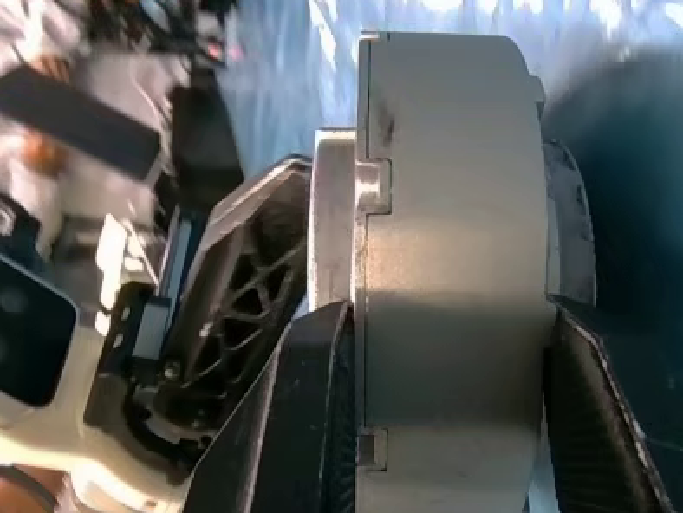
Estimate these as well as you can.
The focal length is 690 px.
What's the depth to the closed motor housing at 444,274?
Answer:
about 86 millimeters
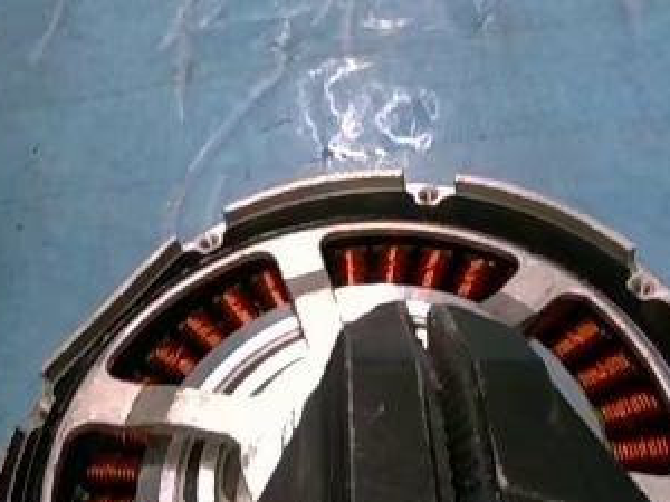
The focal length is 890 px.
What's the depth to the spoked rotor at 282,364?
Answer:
about 120 millimeters
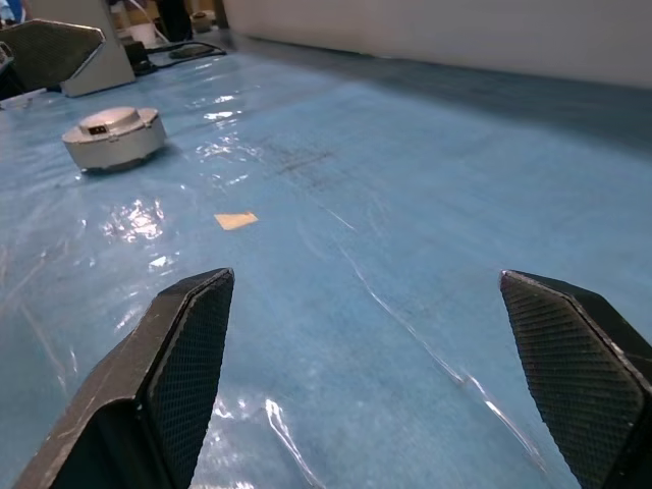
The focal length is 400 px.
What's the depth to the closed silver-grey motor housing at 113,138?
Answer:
about 371 millimeters
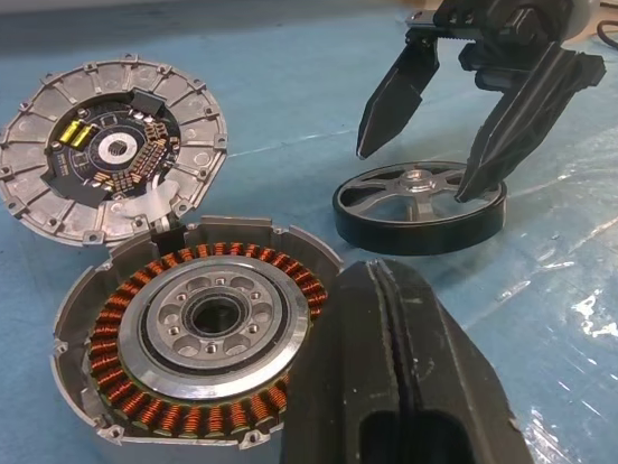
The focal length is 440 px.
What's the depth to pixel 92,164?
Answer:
about 186 millimeters
